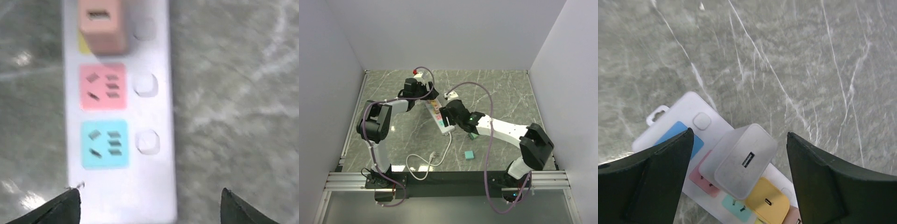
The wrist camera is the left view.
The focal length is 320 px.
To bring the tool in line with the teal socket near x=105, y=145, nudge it left.
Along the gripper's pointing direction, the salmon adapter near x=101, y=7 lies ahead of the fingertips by 107mm.
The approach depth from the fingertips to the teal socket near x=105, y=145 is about 74mm.
